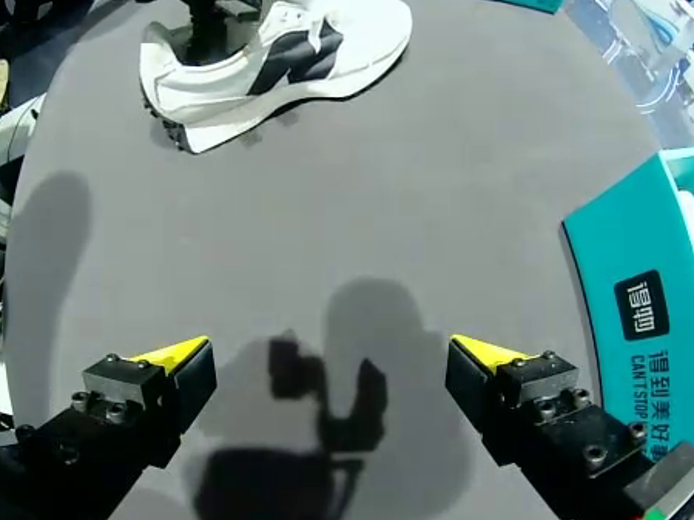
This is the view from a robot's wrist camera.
Operator: Work out how far the spot at 306,212 is from the camera's viewpoint.
a: 5.5 in
b: 10.4 in
Robot: b
Operator: Calculate the distance from the spot at 310,264 to the sneaker at 278,56.
a: 14.1 in
b: 6.8 in
Robot: b
Operator: Given 22 in, is the spot at 529,175 nearer the camera than that?
a: No
b: Yes
Robot: b
Operator: What distance separates the spot at 411,386 from the spot at 495,357?
a: 12.5 in
b: 6.2 in
Robot: b
Operator: What distance separates the sneaker at 278,56 from the camera?
a: 8.9 in
b: 28.1 in
c: 15.8 in
d: 50.1 in
Robot: a
Operator: Could you estimate how far the spot at 495,357 is from the camera?
a: 3.7 in
b: 1.0 in
c: 0.5 in
d: 1.9 in
Robot: a
Operator: How far away from the viewer does the spot at 411,386 sit?
a: 9.3 in
b: 4.6 in
Robot: a
Operator: Tell me how far it is between the spot at 534,28 and the spot at 529,175.
a: 13.4 in
b: 27.6 in
Robot: a
